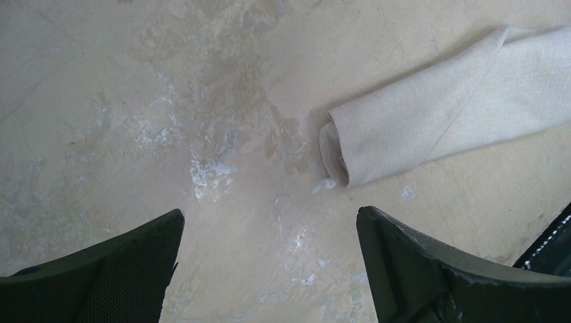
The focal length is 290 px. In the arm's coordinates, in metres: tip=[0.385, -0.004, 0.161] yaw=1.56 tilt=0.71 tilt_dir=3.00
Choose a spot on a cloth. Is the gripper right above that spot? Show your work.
Cloth: at (488, 97)
Spot straight below the gripper: (264, 169)
Gap right in the picture ≈ 0.231 m
Gap up in the picture ≈ 0.076 m
Picture right, in the arm's axes = (cos(yaw), sin(yaw)) = (cos(1.56), sin(1.56)) = (0.011, 1.000)
Picture up, in the arm's axes = (-sin(yaw), cos(yaw)) = (-1.000, 0.011)
Move = gap right × picture right + gap up × picture up = 0.231 × (0.011, 1.000) + 0.076 × (-1.000, 0.011) = (-0.073, 0.232) m
Target = tip + move = (0.385, -0.004) + (-0.073, 0.232) = (0.312, 0.228) m
Distance to move = √((-0.073)² + 0.232²) = 0.243 m
Lined up (within 0.02 m)? 0.243 ≥ 0.02, so no
